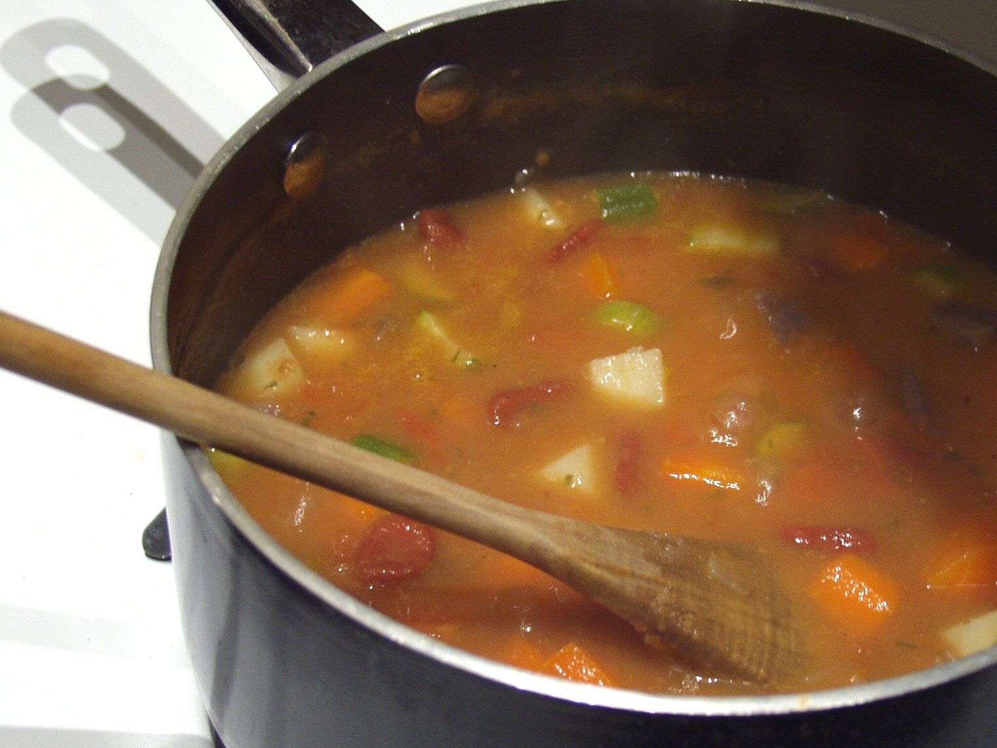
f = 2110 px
<question>Set the gripper width for the carrot chunk at pixel (855,595): how wide is it in centimeters?</question>
<answer>1.5 centimetres</answer>
<question>Which lies at a shorter distance from the camera: the metal pot rim at pixel (678,701) or the carrot chunk at pixel (855,595)?</question>
<answer>the metal pot rim</answer>
<question>Please report the distance between the lens and the diced potato at pixel (984,629). (Unit: centimeters)</question>
<answer>46.7 centimetres</answer>
<question>Could you tell me how far apart the metal pot rim at pixel (678,701) and the diced potato at pixel (984,629) really are in centimeters?</question>
<answer>13.5 centimetres</answer>
